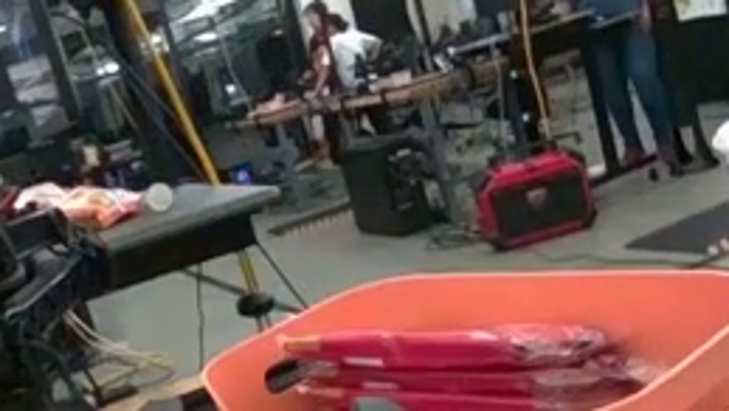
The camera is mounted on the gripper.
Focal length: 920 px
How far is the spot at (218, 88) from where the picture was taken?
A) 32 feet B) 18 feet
B
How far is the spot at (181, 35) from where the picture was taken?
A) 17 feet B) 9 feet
A
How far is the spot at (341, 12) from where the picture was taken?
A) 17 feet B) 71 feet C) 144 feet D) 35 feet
A
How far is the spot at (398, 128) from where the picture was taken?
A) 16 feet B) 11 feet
A
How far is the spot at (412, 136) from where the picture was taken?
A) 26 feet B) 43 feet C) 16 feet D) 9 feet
C
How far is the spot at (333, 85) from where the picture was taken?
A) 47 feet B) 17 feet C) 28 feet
B
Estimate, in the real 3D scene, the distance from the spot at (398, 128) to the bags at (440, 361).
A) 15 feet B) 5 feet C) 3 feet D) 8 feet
A
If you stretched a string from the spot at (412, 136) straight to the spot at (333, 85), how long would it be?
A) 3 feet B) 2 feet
B
